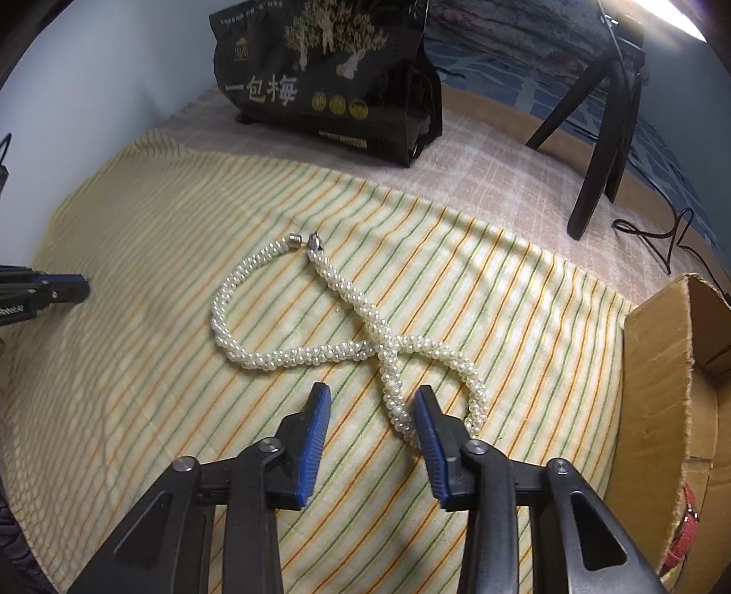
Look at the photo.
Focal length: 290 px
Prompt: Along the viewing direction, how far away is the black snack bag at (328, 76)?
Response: 17.2 cm

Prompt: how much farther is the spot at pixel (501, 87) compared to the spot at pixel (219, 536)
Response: 28.5 cm

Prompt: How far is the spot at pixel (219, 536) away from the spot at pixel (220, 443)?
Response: 4.9 cm

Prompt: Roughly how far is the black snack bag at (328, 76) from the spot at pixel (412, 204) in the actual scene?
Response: 12.3 cm

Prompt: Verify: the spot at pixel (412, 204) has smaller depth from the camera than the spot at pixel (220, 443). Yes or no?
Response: no

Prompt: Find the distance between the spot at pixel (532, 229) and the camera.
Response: 17.7 cm

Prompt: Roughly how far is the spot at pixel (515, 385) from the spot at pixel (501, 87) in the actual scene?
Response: 51.3 cm

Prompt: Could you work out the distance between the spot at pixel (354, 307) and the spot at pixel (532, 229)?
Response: 13.8 cm

